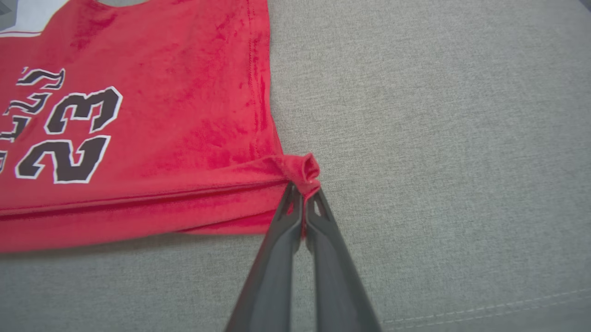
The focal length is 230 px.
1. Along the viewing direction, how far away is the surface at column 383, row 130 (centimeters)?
roughly 16.5cm
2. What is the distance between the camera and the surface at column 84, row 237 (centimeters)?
roughly 16.1cm
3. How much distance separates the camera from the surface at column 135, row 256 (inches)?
roughly 6.3in
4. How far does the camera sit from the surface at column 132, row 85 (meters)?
roughly 0.199m
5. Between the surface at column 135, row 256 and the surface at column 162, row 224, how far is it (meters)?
roughly 0.034m
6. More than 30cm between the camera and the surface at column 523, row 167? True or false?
false
